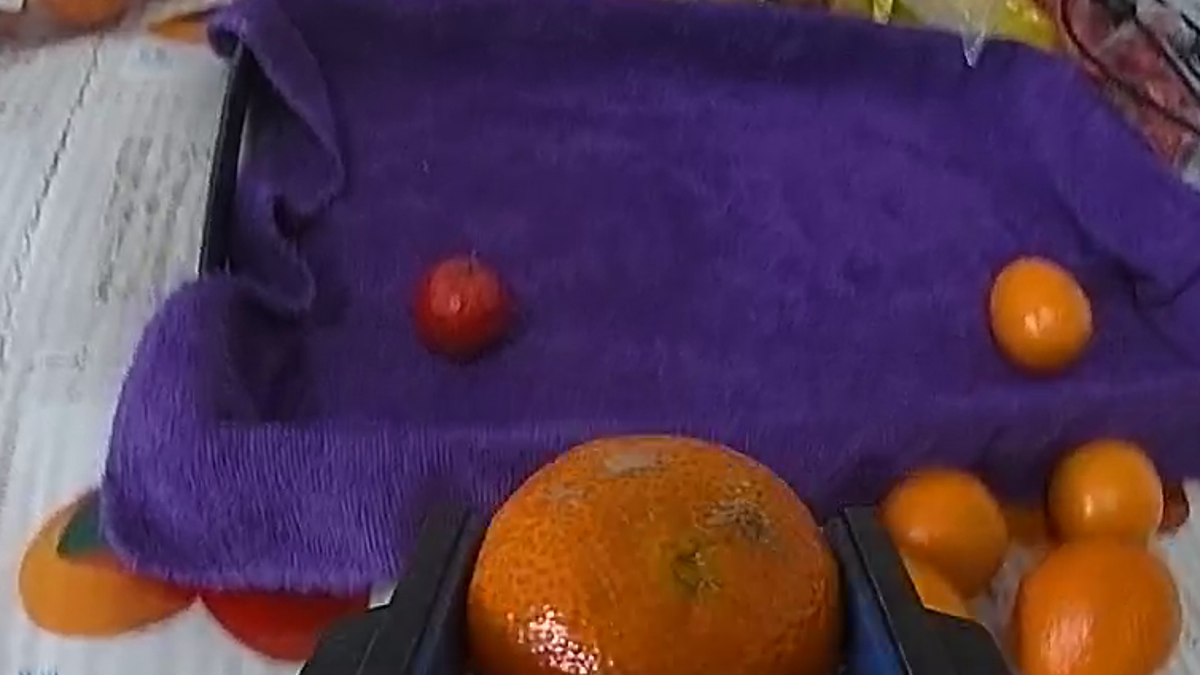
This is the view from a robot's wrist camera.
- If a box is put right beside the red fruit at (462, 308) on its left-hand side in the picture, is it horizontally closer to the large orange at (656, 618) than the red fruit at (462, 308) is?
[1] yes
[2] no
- [2] no
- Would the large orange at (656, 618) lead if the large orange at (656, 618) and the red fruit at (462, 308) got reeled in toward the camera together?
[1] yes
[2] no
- [1] yes
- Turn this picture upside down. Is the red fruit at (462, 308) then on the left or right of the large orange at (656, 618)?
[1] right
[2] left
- [1] right
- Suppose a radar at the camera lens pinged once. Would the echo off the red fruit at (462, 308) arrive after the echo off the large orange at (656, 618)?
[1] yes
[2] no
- [1] yes
